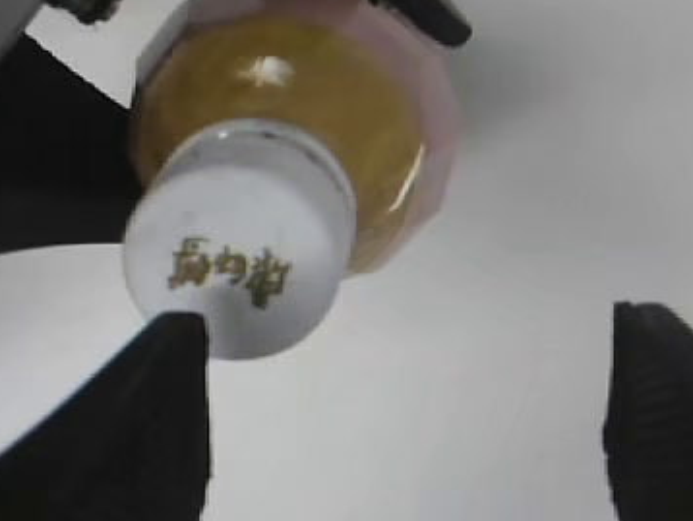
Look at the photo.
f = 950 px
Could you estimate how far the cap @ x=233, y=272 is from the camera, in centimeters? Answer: 12.8
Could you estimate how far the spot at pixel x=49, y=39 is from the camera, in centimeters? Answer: 35.1
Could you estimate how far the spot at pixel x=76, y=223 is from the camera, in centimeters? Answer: 18.7
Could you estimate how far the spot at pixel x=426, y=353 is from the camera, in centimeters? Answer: 35.2
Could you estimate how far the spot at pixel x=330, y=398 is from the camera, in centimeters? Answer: 35.5
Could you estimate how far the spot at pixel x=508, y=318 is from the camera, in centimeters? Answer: 35.0
